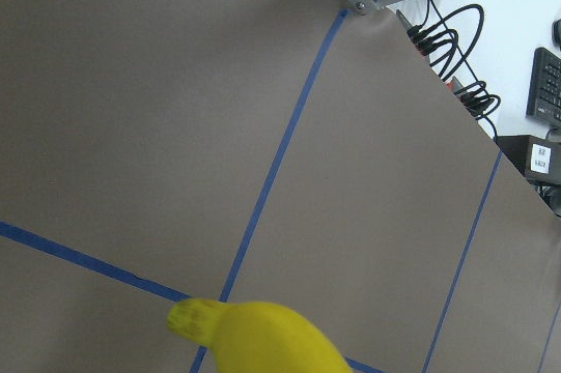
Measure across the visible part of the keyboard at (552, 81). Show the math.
Physical size ≈ 15.5 cm
Edges: (552, 53), (552, 125)
Size in the image = 125 − 53 = 72 px
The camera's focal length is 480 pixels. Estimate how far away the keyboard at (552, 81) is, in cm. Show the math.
Distance = focal length × physical size ÷ size in the image = 480 × 15.5 ÷ 72 = 103.3 cm
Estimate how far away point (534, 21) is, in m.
0.994
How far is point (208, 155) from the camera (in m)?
0.457
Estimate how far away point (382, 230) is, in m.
0.620
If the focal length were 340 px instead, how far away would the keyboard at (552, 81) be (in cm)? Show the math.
Distance = focal length × physical size ÷ size in the image = 340 × 15.5 ÷ 72 = 73.2 cm
